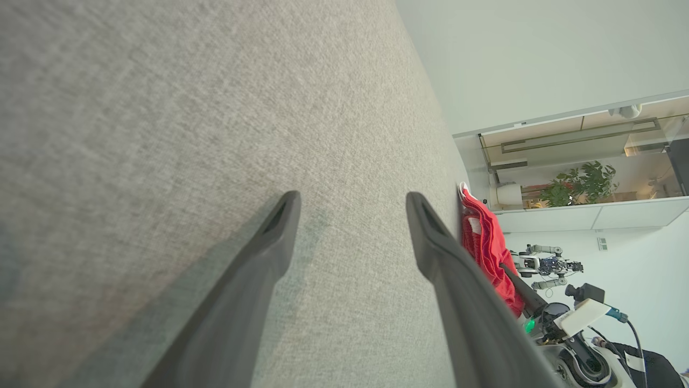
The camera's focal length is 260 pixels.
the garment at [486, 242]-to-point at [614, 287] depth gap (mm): 1932
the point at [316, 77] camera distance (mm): 121
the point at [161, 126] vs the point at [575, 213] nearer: point at [161, 126]
